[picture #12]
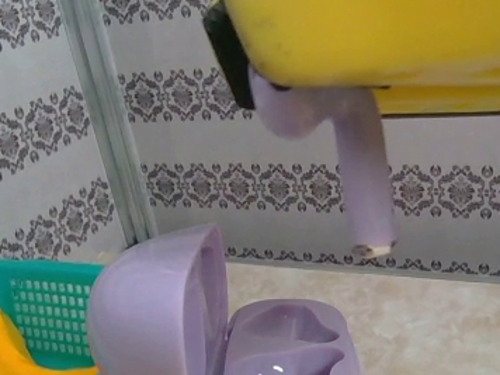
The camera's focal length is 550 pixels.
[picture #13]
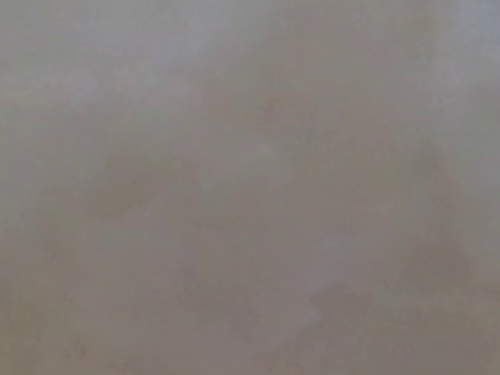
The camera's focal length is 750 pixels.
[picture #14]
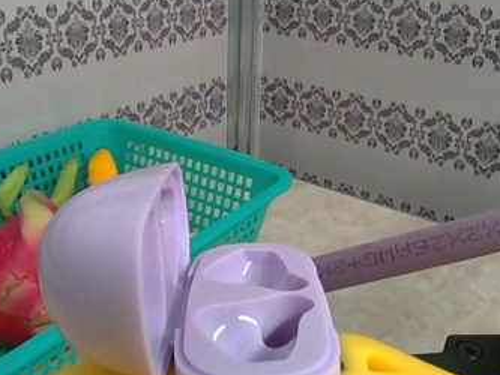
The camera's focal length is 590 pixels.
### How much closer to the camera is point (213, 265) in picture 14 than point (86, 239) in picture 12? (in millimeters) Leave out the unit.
690

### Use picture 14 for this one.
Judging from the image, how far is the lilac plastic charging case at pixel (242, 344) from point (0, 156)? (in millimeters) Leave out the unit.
548

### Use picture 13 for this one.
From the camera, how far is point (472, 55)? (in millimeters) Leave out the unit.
78

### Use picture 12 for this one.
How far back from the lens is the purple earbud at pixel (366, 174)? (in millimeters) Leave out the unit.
66

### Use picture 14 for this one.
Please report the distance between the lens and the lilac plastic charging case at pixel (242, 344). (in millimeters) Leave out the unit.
77

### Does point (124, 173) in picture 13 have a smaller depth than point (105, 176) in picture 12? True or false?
true

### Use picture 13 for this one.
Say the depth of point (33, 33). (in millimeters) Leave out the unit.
80

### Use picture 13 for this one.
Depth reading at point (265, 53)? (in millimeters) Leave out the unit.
80

